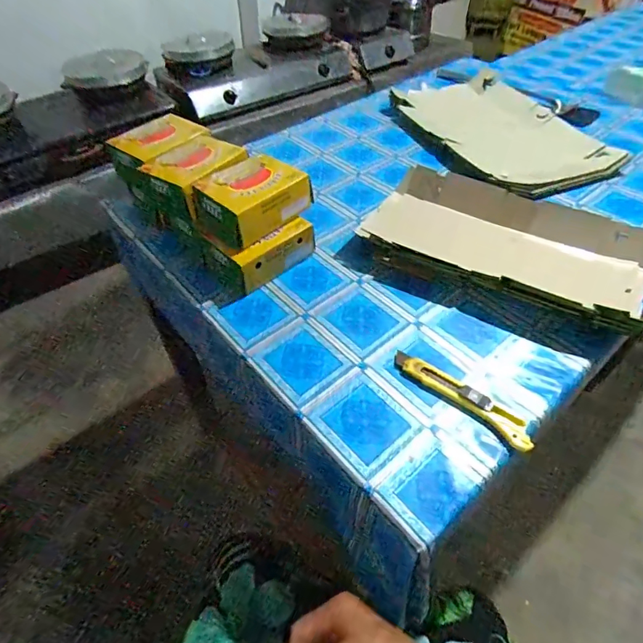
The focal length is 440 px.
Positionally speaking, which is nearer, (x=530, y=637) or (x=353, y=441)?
(x=353, y=441)

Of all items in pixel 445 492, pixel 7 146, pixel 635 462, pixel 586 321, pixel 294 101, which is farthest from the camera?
pixel 294 101

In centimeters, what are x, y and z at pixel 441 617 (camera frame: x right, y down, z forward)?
(15.9, 39.0, 57.6)

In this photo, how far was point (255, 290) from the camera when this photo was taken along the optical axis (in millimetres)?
565

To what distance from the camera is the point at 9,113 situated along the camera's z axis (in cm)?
131.7

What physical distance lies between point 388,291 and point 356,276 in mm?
49

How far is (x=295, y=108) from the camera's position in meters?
1.625

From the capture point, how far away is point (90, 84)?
4.488 ft

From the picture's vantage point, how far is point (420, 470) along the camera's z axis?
0.408 m

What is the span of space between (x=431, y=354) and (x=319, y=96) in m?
1.470

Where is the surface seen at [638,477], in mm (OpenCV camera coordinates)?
(824, 405, 1137)

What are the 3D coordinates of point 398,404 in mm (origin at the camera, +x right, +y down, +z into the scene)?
(80, 87, 457)

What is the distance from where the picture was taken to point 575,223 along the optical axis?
0.601m

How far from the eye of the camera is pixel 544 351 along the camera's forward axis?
19.61 inches

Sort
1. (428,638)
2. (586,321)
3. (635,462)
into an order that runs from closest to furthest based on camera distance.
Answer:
(586,321), (428,638), (635,462)

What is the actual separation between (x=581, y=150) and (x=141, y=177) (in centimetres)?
79.8

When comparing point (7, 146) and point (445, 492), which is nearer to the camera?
point (445, 492)

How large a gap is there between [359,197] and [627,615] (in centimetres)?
107.7

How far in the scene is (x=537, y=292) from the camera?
19.70 inches

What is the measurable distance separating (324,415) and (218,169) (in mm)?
350

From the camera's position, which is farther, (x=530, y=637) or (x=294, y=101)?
(x=294, y=101)

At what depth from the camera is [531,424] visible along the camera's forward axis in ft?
1.446

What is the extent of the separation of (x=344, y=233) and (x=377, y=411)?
11.31 inches
